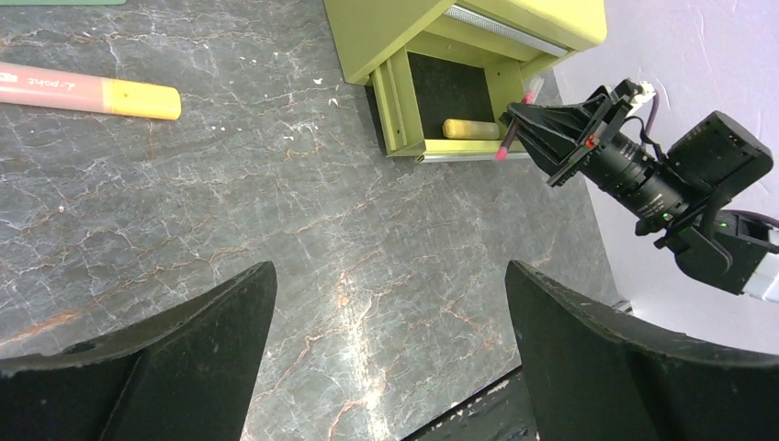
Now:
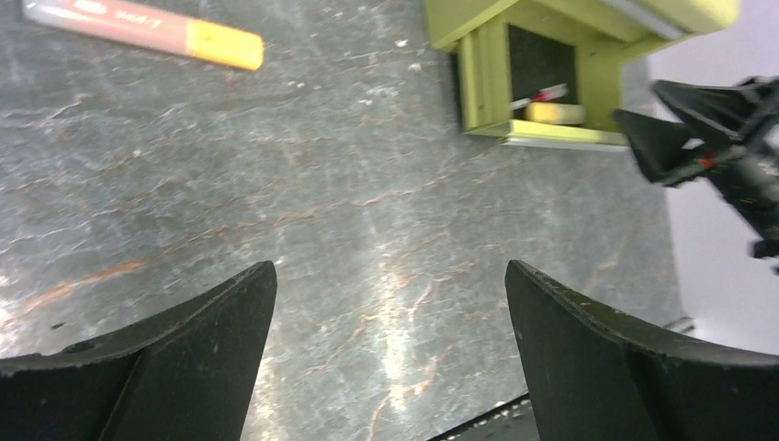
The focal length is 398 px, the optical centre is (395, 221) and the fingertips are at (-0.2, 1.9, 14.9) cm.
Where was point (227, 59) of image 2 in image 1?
[146, 112]
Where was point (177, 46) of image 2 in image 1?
[94, 105]
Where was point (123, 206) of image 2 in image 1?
[51, 260]
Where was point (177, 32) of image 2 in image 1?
[94, 92]
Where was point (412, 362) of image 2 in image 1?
[362, 375]
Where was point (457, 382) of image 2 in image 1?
[408, 389]
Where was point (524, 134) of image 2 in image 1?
[438, 151]
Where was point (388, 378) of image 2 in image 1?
[339, 394]
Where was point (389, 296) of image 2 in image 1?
[332, 315]
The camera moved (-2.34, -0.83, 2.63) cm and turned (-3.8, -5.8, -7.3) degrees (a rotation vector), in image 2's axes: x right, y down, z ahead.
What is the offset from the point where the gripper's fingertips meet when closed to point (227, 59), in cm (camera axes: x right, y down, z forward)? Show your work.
Same point in image 1: (146, 112)
Lens distortion: small, but the point shifts too little to triangulate reliably
Depth ≈ 25.3 cm
Right of the camera ≈ -10.8 cm
Down from the camera ≈ -10.4 cm
Offset = (right, down, depth) - fingertips = (-10.8, -10.4, 25.3) - (-0.2, 1.9, 14.9) = (-10.6, -12.3, 10.4) cm
Between the fingers? no
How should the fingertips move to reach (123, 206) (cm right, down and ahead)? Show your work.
Same point in image 1: (51, 260)
Lens distortion: small, but the point shifts too little to triangulate reliably
Depth ≈ 22.3 cm
Right of the camera ≈ -15.4 cm
Down from the camera ≈ -0.9 cm
Offset = (right, down, depth) - fingertips = (-15.4, -0.9, 22.3) - (-0.2, 1.9, 14.9) = (-15.2, -2.8, 7.4) cm
Between the fingers? no
